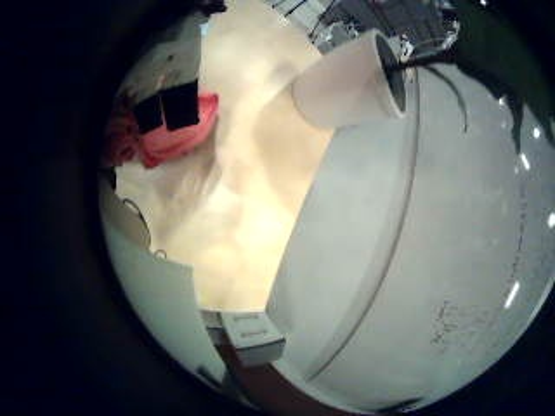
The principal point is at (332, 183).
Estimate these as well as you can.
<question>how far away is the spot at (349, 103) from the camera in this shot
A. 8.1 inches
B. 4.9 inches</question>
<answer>A. 8.1 inches</answer>
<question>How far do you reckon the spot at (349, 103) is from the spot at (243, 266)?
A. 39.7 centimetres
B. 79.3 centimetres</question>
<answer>A. 39.7 centimetres</answer>
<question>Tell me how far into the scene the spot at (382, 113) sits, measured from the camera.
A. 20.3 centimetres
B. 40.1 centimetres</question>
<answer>A. 20.3 centimetres</answer>
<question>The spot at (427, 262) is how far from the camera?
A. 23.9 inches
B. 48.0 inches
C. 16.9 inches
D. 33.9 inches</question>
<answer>C. 16.9 inches</answer>
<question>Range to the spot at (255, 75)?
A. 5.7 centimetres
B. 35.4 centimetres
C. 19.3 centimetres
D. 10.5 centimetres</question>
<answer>C. 19.3 centimetres</answer>
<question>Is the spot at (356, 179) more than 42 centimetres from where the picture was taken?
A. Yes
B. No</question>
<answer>A. Yes</answer>
